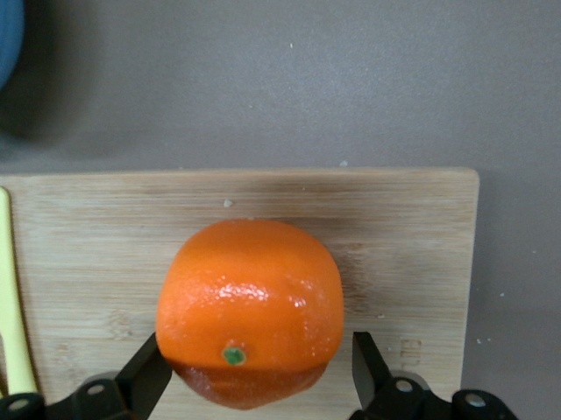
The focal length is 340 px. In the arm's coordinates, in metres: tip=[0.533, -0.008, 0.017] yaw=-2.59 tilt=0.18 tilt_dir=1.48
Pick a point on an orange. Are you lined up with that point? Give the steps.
Orange: pixel (250, 315)
Where the gripper would land: (262, 341)
Gap right in the image ≈ 0.005 m (as if seen from straight overhead; perspective puts the point's pixel left of the landing spot)
Gap up in the image ≈ 0.040 m
Image right, in the arm's axes = (cos(yaw), sin(yaw)) = (cos(-2.59), sin(-2.59)) = (-0.852, -0.524)
Image up, in the arm's axes = (-sin(yaw), cos(yaw)) = (0.524, -0.852)
Move = gap right × image right + gap up × image up = 0.005 × (-0.852, -0.524) + 0.040 × (0.524, -0.852) = (0.017, -0.037) m
Target = tip + move = (0.533, -0.008) + (0.017, -0.037) = (0.550, -0.045) m
Distance to move = √(0.017² + (-0.037)²) = 0.041 m
Lined up (within 0.02 m)? 0.041 ≥ 0.02, so no
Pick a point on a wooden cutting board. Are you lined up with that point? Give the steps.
Wooden cutting board: pixel (100, 236)
Where the gripper would land: (262, 341)
Gap right in the image ≈ -0.084 m
Gap up in the image ≈ 0.049 m
Image right, in the arm's axes = (cos(yaw), sin(yaw)) = (cos(-2.59), sin(-2.59)) = (-0.852, -0.524)
Image up, in the arm's axes = (-sin(yaw), cos(yaw)) = (0.524, -0.852)
Move = gap right × image right + gap up × image up = -0.084 × (-0.852, -0.524) + 0.049 × (0.524, -0.852) = (0.097, 0.002) m
Target = tip + move = (0.533, -0.008) + (0.097, 0.002) = (0.630, -0.006) m
Distance to move = √(0.097² + 0.002²) = 0.097 m
Lined up (within 0.02 m)? 0.097 ≥ 0.02, so no
